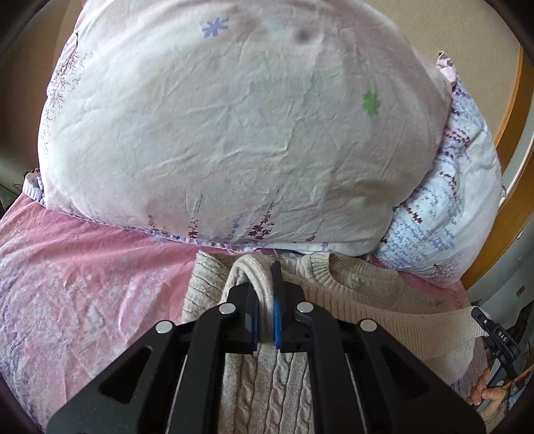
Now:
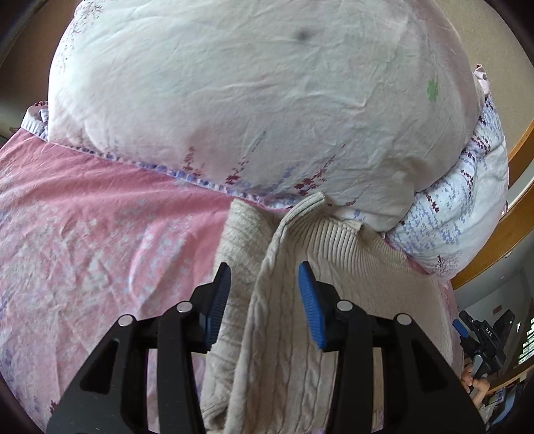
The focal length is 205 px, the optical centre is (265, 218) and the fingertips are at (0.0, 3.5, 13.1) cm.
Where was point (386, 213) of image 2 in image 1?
[357, 238]
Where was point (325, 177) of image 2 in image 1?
[272, 221]
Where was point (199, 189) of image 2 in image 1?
[173, 243]
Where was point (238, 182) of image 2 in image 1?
[198, 236]
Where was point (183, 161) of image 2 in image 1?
[149, 225]
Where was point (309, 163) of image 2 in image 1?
[251, 212]
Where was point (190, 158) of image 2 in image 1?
[152, 223]
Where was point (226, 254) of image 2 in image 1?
[190, 299]
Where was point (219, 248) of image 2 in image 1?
[186, 294]
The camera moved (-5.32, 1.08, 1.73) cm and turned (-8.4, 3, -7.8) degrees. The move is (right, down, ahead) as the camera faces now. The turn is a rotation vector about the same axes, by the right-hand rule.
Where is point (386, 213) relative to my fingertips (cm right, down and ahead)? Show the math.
In image 1: (357, 238)
Lens distortion: too large to triangulate
Depth ≈ 22.4 cm
Right of the camera ≈ 15.1 cm
Down from the camera ≈ -0.6 cm
From the fingertips = (right, down, depth) - fingertips = (15.1, -0.6, 22.4) - (0.0, 3.5, 13.1) = (15.1, -4.1, 9.3) cm
If I closed now, would that point be between the fingertips? no
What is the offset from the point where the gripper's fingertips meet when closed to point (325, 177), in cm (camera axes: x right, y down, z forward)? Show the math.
In image 1: (272, 221)
Lens distortion: small
Corrected for the turn = (272, 221) rotated by (8.4, -3, 7.8) degrees = (263, 191)
Disparity in x = 263 - 325 = -62 px
Pixels from centre = 263 - 265 = -2 px
Depth = (focal length × move right - pixels from centre × move ahead) / disparity = (205 × (-5.32) - (-2) × 1.73) / (-62) = (-1090.6 - (-3.46)) / (-62) = -1087.14 / (-62) = 17.5 cm
Right of the camera ≈ 5.4 cm
Down from the camera ≈ -3.7 cm
From the fingertips = (right, down, depth) - fingertips = (5.4, -3.7, 17.5) - (0.0, 3.5, 13.1) = (5.4, -7.2, 4.4) cm
If I closed now, would that point be between the fingertips? no
